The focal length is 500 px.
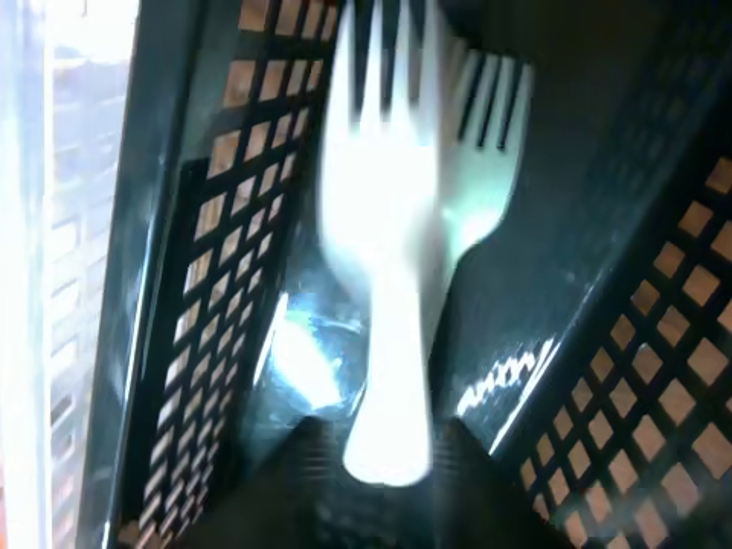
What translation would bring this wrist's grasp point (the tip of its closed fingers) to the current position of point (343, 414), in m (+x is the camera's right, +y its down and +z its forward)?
(-0.011, 0.019, 0.093)

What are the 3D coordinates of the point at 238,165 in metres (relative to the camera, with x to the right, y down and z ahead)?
(-0.024, -0.021, 0.095)

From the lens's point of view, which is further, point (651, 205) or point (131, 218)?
point (651, 205)

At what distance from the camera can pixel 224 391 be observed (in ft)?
0.52

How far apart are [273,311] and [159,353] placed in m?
0.08

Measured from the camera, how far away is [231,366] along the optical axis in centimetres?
15.2

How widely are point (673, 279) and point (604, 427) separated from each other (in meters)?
0.04

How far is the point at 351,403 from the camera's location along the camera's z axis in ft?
0.61

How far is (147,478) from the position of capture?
11.4cm

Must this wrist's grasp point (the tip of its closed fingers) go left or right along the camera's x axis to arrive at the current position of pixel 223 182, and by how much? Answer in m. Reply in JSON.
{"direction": "left", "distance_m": 0.028}

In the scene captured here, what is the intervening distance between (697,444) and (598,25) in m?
0.11

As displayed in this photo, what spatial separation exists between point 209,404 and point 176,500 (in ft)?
0.10

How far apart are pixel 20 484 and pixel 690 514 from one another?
134 millimetres

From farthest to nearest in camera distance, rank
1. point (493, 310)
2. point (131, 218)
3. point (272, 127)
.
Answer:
point (493, 310), point (272, 127), point (131, 218)

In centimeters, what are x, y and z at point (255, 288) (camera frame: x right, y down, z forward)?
(-3.2, 0.4, 14.7)

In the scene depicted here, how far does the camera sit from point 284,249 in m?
0.16

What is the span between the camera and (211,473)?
0.602 ft

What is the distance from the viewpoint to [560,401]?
16.1cm

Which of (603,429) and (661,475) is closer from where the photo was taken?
(661,475)

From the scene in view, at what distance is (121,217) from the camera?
0.07 meters

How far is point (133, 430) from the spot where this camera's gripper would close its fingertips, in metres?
0.05

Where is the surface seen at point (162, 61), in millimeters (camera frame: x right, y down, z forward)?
(-27, -28, 65)

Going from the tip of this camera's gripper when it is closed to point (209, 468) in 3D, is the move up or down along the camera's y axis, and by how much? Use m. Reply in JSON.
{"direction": "down", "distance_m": 0.035}

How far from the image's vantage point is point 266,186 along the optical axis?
0.383ft

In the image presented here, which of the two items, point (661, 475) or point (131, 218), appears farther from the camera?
point (661, 475)

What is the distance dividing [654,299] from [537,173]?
0.05 meters

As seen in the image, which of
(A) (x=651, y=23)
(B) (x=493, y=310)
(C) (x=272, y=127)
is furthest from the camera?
(B) (x=493, y=310)
